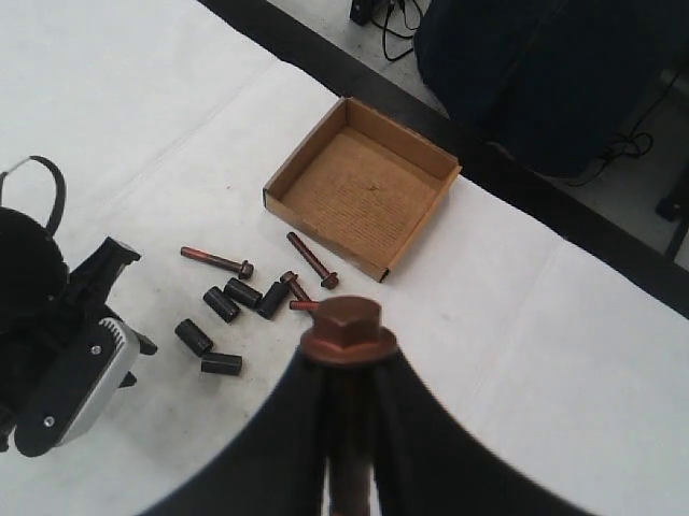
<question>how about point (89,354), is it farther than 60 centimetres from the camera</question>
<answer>No</answer>
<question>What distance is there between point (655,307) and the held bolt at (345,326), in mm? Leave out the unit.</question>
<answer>564</answer>
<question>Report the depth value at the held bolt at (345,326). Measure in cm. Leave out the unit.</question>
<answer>10.3</answer>
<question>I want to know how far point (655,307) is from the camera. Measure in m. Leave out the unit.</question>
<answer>0.561</answer>
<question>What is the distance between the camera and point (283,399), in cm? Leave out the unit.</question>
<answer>9.0</answer>
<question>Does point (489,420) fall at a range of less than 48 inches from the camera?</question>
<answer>Yes</answer>
